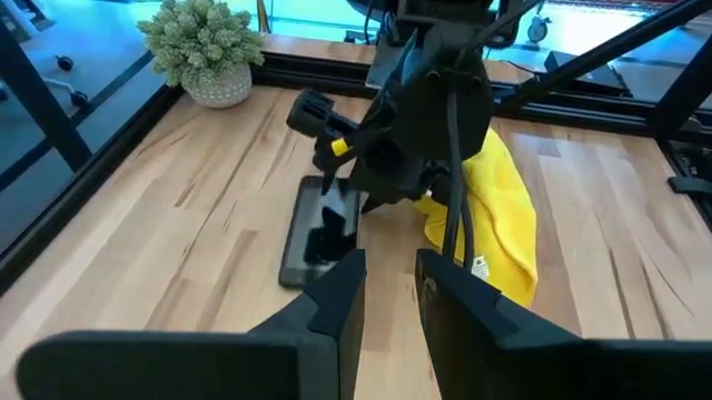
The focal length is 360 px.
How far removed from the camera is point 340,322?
0.216 ft

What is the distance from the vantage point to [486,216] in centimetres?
36.9

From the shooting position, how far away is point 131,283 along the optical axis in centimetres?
36.4

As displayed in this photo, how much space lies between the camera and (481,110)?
0.758ft

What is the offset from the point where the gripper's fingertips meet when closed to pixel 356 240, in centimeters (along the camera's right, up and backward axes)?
(-1.3, -2.1, -29.2)

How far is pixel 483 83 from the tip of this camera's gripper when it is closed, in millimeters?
160

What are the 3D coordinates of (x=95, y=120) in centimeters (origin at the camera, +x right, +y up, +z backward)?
(-141.1, 45.0, -190.4)

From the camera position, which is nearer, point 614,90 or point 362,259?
point 362,259

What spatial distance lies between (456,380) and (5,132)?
8.461 feet

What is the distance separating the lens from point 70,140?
4.567 ft

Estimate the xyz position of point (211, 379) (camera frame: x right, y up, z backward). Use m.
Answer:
(-0.016, -0.018, -0.038)

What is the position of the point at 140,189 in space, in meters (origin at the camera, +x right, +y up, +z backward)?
(-0.270, 0.019, -0.442)

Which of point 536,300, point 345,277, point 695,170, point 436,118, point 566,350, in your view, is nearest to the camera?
point 566,350

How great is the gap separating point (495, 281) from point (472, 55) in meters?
0.226

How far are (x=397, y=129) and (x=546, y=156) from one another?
378 mm

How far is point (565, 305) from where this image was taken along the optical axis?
361 millimetres

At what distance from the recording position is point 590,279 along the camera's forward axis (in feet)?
1.254

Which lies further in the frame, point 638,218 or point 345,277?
point 638,218

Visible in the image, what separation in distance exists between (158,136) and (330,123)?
0.311m

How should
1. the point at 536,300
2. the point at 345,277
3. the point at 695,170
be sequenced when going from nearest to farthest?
the point at 345,277
the point at 536,300
the point at 695,170

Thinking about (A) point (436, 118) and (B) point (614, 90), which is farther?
(B) point (614, 90)

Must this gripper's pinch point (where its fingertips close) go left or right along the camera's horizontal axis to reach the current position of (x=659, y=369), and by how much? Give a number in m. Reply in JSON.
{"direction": "right", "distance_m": 0.019}

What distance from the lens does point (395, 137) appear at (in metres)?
0.242

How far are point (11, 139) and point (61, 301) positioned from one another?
2.112m

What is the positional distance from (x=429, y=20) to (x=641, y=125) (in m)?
0.496

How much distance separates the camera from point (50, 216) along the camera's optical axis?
0.388 metres

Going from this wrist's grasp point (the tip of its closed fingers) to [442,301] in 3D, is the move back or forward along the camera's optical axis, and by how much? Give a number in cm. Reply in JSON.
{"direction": "back", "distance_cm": 2.6}
